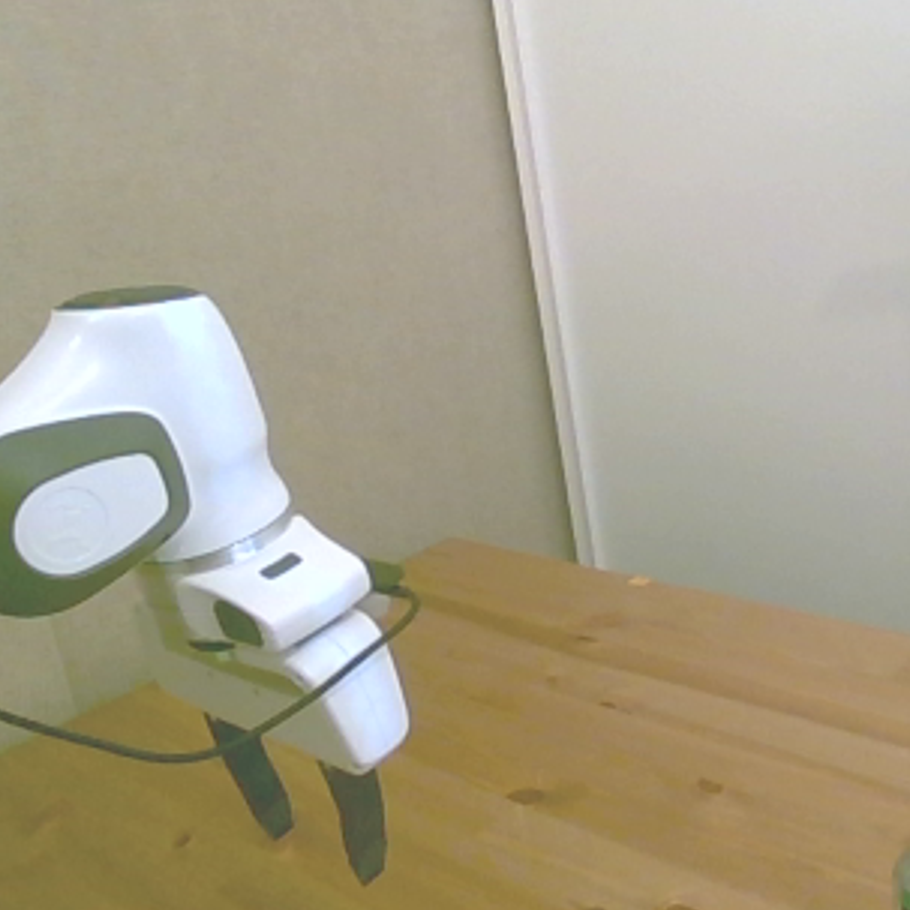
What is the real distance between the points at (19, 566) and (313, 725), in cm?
17.4
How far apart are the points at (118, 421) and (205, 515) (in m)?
0.072
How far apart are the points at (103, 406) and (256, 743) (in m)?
0.263
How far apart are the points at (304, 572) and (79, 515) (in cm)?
11.7
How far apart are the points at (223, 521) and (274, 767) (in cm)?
20.6
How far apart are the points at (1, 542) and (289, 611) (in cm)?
13.2
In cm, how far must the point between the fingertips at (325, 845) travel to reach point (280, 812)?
4.2
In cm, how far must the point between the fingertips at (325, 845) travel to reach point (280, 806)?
4.3
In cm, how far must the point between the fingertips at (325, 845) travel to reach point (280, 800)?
4.4
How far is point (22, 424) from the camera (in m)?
0.512
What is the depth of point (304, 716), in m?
0.609
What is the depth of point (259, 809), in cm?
70.9
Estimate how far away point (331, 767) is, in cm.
62.8
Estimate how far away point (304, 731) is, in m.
0.615
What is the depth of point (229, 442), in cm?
58.3
